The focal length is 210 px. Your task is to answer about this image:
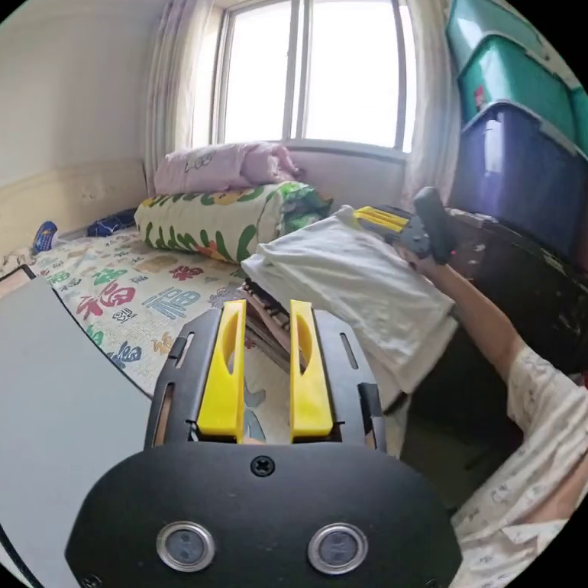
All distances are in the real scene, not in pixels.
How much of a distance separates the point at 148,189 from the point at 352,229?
3183 millimetres

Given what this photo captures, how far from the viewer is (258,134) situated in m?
1.97

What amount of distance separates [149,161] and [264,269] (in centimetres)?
288.3

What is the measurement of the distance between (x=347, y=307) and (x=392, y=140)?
171.6cm

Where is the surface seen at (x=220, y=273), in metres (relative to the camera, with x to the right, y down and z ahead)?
(-0.437, -0.127, 1.225)

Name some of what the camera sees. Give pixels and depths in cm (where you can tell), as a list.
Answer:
- rolled green-and-white quilt (220, 218): 115.6 cm
- patterned bedsheet (127, 291): 91.9 cm
- t-shirt (350, 283): 54.4 cm
- pink blanket (227, 165): 117.5 cm
- grey board (37, 398)

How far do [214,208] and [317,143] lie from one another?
1137 millimetres

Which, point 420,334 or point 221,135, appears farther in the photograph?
point 221,135

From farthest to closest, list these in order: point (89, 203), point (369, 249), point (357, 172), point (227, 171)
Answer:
1. point (89, 203)
2. point (357, 172)
3. point (227, 171)
4. point (369, 249)

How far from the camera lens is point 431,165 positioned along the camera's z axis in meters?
0.97

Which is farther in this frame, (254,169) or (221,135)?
(221,135)

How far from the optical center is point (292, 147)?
66.88 inches

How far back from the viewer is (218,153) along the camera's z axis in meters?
1.19

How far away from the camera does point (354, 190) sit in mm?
1555

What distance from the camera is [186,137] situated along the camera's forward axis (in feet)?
5.93

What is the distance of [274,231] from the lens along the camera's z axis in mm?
1065

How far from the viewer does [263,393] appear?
0.58 meters

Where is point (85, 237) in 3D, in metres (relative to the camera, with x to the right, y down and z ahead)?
(-2.470, -0.706, 1.748)
